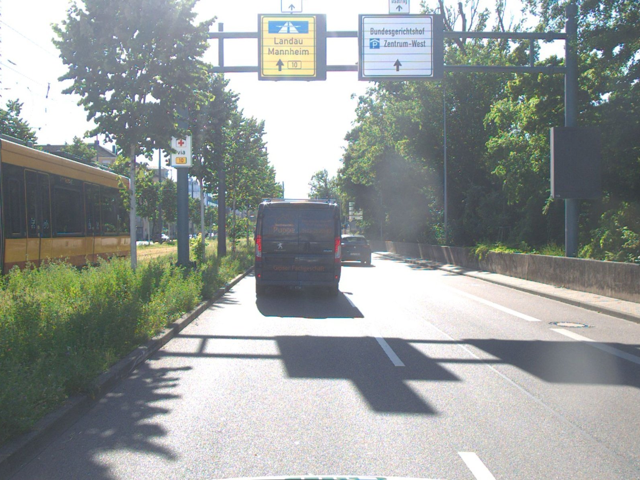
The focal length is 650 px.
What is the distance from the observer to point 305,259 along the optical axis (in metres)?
14.4

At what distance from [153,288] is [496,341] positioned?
5517 mm

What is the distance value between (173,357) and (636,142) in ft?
52.0

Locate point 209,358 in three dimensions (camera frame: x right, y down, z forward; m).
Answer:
(-1.33, 1.35, 7.72)

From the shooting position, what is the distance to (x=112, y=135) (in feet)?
42.6

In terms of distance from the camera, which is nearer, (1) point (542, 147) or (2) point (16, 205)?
(2) point (16, 205)

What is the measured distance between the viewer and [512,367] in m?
7.54

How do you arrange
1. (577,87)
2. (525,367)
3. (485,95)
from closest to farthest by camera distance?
(525,367) → (577,87) → (485,95)

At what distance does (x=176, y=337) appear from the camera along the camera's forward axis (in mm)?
9061

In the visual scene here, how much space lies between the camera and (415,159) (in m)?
37.0

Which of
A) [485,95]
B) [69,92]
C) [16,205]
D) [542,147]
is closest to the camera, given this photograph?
[69,92]

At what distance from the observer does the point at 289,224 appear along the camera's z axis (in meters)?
14.4

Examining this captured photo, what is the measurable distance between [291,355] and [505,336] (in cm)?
352

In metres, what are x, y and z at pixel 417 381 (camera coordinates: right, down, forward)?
(1.02, 1.41, 6.80)

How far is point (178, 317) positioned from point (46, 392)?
5033 millimetres

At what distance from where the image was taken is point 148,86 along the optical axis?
1198cm

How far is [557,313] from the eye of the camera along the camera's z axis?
1271 centimetres

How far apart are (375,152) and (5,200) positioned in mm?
33114

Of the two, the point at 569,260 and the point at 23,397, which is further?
the point at 569,260

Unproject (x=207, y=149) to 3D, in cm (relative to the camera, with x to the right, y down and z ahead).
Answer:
(-385, -295, 2202)

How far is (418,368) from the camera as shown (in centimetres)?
738

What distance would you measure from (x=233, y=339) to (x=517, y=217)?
25950 millimetres

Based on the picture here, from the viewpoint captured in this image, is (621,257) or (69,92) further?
(621,257)
